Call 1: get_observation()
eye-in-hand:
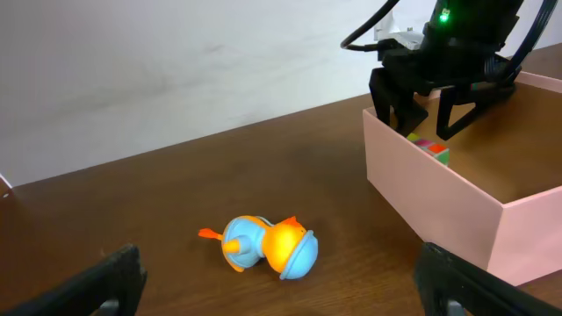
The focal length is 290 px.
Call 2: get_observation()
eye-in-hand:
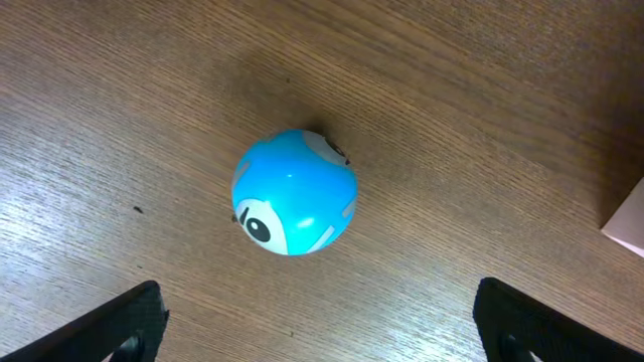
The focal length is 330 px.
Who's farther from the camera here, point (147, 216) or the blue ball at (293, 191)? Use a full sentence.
In terms of distance to the camera, between point (147, 216) and the blue ball at (293, 191) the larger belongs to point (147, 216).
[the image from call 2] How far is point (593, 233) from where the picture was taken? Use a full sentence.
The distance from the camera to point (593, 233) is 20.7 centimetres.
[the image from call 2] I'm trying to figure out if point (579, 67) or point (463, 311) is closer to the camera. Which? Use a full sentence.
Between point (463, 311) and point (579, 67), the nearer to the camera turns out to be point (579, 67).
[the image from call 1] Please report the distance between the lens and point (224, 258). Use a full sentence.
Relative to the camera, point (224, 258) sits at a depth of 32.2 centimetres.
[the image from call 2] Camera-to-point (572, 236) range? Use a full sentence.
The range from the camera to point (572, 236) is 20.7 centimetres.
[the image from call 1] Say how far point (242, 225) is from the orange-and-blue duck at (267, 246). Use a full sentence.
Measured in 3D, the distance from point (242, 225) to the orange-and-blue duck at (267, 246) is 3.3 centimetres.
